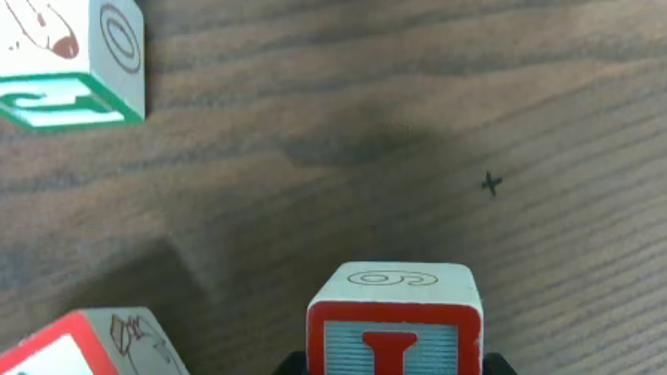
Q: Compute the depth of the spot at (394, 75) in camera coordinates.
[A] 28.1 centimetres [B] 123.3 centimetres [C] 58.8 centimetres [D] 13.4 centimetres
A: D
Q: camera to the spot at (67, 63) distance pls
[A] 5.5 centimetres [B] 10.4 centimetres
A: B
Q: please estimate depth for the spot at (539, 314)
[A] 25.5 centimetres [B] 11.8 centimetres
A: B
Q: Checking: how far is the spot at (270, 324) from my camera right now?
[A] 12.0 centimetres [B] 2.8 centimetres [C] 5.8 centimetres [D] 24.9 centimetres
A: A
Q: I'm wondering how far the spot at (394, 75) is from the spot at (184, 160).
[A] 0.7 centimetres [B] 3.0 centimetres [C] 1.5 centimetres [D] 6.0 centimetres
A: D
